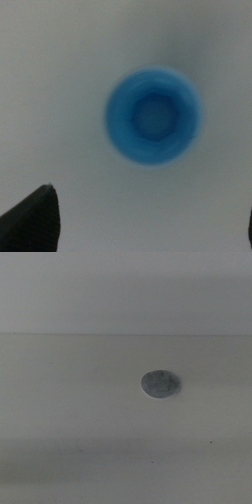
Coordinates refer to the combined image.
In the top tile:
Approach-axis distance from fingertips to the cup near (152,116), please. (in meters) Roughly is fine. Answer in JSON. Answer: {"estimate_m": 0.18}
